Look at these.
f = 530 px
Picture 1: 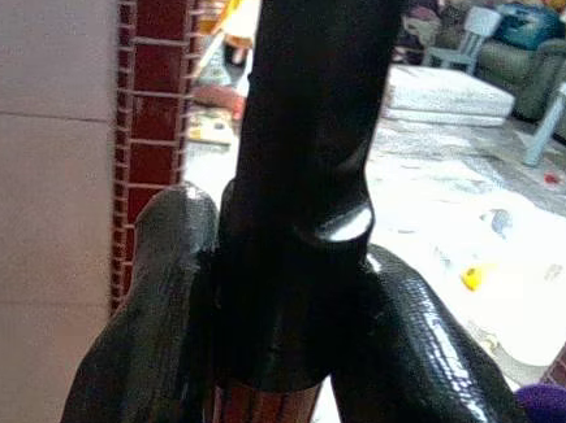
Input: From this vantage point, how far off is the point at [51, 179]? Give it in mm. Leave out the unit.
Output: 517
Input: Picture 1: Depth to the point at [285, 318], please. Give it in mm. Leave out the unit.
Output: 73
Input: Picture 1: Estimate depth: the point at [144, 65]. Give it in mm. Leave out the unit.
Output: 473
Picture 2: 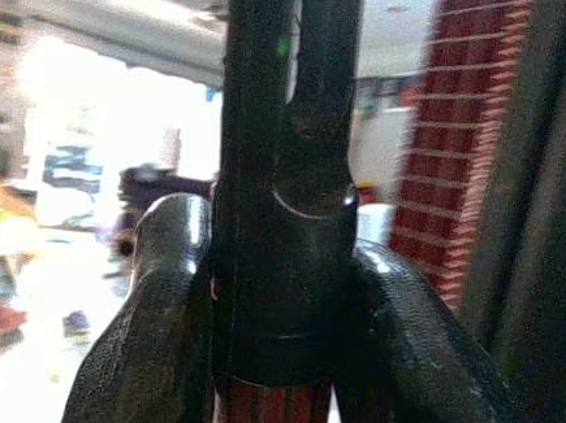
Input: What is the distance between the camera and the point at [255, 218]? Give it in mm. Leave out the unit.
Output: 72
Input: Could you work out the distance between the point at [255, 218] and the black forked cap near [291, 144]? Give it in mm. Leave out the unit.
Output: 11
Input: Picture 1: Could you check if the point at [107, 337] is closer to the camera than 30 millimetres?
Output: no
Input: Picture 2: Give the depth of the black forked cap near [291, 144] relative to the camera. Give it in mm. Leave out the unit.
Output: 70
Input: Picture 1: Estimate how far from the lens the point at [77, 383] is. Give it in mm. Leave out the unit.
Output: 61
